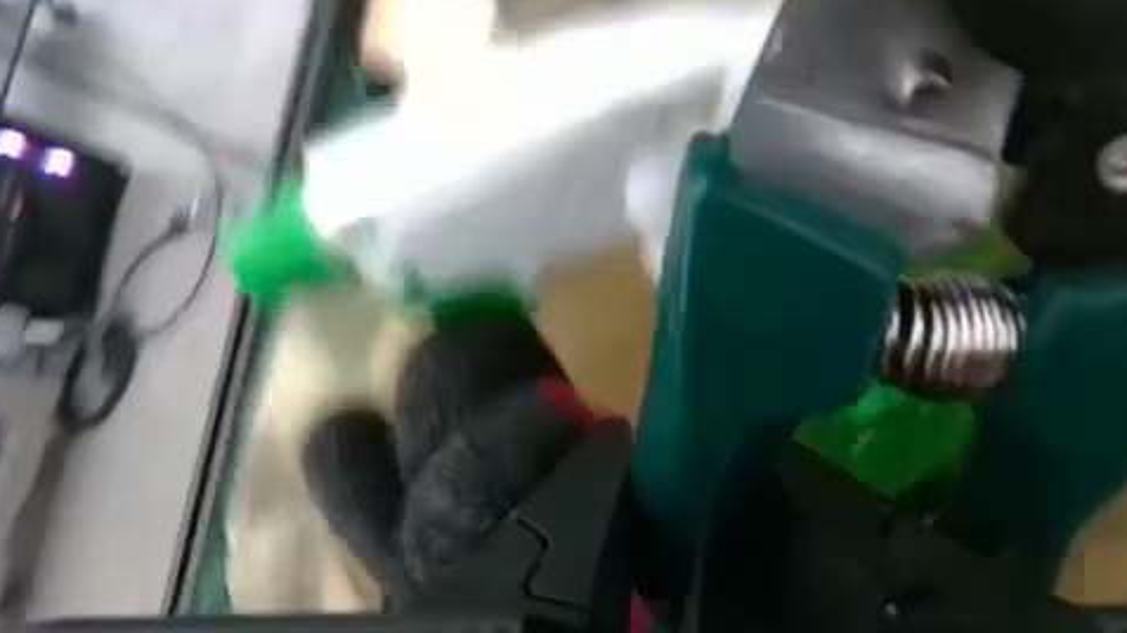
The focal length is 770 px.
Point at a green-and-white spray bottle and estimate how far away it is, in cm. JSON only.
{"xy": [428, 209], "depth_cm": 10.7}
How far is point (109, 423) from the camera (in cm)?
191.6
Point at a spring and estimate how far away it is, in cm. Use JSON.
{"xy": [948, 331], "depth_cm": 7.5}
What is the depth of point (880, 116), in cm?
6.5
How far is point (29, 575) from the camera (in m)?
1.899
